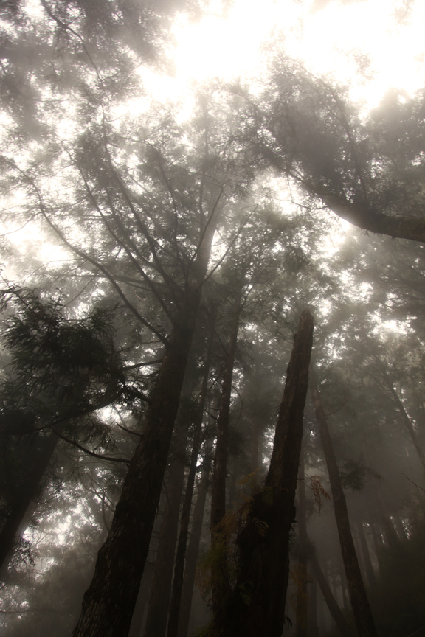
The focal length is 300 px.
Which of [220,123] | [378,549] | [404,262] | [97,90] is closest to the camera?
[97,90]

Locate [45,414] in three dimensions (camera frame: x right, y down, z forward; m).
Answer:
(-4.66, 2.68, 8.48)

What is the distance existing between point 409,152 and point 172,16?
43.6 feet

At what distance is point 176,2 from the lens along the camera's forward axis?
15.7 metres

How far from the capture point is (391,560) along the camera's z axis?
19.2 m

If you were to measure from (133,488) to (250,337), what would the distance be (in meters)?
14.8

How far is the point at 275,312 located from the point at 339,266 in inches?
338

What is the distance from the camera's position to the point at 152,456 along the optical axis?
500cm

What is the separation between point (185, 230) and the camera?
8914 millimetres

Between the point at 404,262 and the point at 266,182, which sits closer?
the point at 266,182

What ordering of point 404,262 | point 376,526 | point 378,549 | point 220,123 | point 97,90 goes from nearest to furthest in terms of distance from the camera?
1. point 97,90
2. point 220,123
3. point 404,262
4. point 378,549
5. point 376,526

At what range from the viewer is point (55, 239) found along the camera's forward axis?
12.0 meters

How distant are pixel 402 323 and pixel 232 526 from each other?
18.0 metres

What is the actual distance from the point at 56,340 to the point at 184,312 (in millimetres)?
3065

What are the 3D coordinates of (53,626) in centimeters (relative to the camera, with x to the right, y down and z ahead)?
(-1202, 2328, 2298)

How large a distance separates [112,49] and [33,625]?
128 ft

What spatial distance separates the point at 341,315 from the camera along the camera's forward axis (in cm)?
1681

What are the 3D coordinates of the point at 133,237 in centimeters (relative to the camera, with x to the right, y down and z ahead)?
(-220, -224, 843)

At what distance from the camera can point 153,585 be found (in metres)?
9.98

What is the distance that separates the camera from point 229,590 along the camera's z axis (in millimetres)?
3898

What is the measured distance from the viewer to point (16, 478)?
952cm

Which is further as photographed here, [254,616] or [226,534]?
[226,534]
